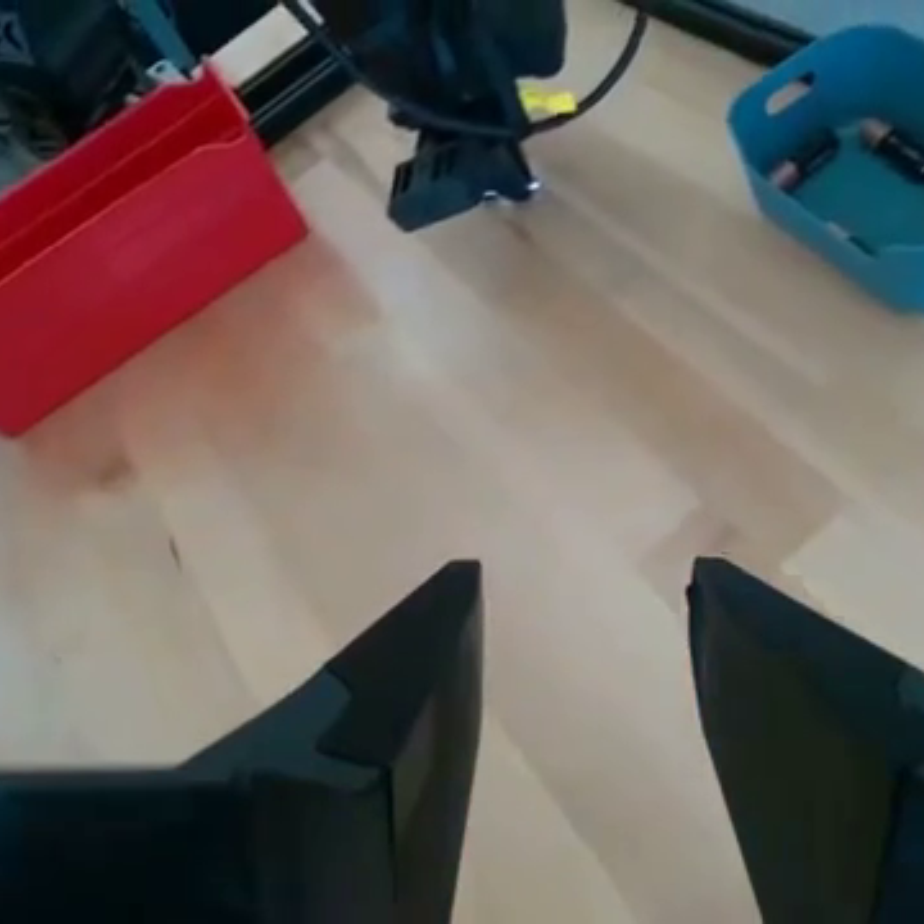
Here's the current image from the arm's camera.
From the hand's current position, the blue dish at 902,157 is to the right.
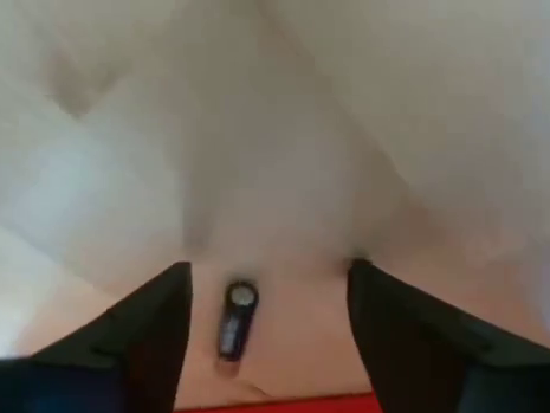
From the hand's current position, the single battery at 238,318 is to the left.
